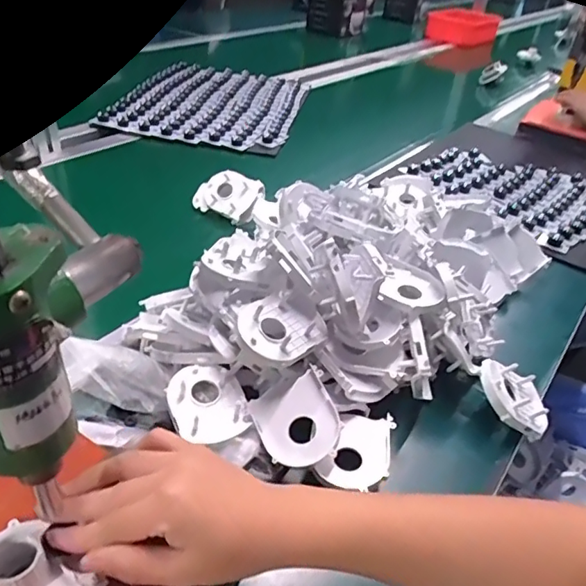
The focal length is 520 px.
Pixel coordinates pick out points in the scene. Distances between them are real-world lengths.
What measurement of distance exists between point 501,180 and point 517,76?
2.675ft

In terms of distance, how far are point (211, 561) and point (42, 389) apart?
0.138 m

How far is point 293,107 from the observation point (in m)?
1.098

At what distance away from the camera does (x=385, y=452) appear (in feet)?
1.403

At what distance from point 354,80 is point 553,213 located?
0.906m

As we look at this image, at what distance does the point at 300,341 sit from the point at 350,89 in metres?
1.295

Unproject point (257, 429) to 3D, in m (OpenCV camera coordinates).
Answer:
(-0.030, 0.113, 0.433)

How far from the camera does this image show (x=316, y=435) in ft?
1.409

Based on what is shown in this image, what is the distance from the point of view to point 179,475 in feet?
0.951

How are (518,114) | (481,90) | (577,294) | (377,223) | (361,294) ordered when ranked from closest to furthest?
(361,294) → (377,223) → (577,294) → (518,114) → (481,90)

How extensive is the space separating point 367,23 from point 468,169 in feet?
4.180

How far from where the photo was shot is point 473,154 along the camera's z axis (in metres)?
0.980

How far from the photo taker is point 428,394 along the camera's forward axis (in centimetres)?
50.9

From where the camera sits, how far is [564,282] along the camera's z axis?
70.0 centimetres

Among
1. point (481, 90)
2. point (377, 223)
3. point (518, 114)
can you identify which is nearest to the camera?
point (377, 223)

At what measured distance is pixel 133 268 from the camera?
0.287 metres

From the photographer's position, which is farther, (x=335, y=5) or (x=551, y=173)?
(x=335, y=5)

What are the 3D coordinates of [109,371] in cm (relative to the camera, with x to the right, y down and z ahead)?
(-16.5, 7.1, 47.0)

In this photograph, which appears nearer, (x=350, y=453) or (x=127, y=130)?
(x=350, y=453)

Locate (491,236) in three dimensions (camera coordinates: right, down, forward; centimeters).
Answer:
(24.8, -7.1, 65.3)

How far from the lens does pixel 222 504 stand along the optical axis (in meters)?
0.302

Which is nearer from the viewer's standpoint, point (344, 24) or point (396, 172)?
point (396, 172)

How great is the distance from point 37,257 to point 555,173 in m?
0.933
